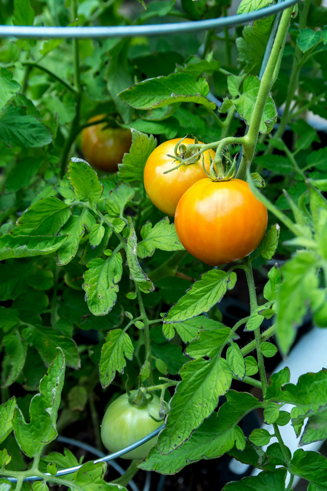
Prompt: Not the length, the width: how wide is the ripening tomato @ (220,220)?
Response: 0.065 m

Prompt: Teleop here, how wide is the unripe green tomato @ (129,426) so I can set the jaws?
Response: 0.050 m

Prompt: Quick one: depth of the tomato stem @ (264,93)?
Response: 0.405 m

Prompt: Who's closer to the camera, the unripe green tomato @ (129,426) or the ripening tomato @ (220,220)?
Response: the ripening tomato

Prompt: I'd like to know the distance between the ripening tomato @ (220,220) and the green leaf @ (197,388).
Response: 0.121 m

